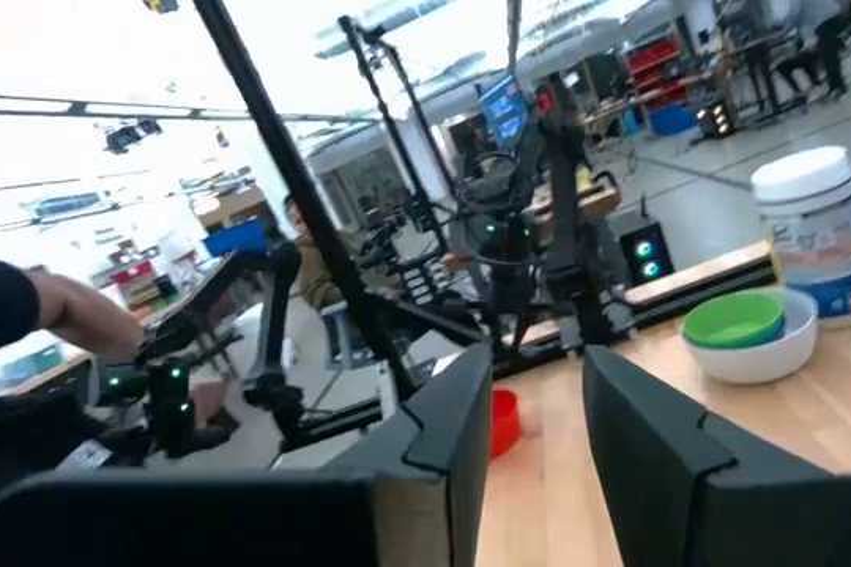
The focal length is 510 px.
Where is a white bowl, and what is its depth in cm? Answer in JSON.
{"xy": [757, 364], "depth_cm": 59.3}
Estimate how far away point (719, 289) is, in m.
0.86
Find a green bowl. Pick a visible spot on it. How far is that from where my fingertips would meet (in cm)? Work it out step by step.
Where the fingertips would meet: at (543, 371), depth ≈ 10.9 cm
Green bowl: at (736, 322), depth ≈ 67.7 cm
Ahead = object depth - fingertip depth = 67.7 - 10.9 = 56.8 cm
Right of the fingertips ≈ 31.1 cm
Down from the fingertips ≈ 3.2 cm
Straight-line distance = √(ahead² + right² + down²) = √(56.8² + 31.1² + 3.2²) = 64.8 cm
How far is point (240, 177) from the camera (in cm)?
454.0
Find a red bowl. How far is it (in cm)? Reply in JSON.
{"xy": [505, 433], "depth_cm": 70.1}
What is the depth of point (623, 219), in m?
3.09
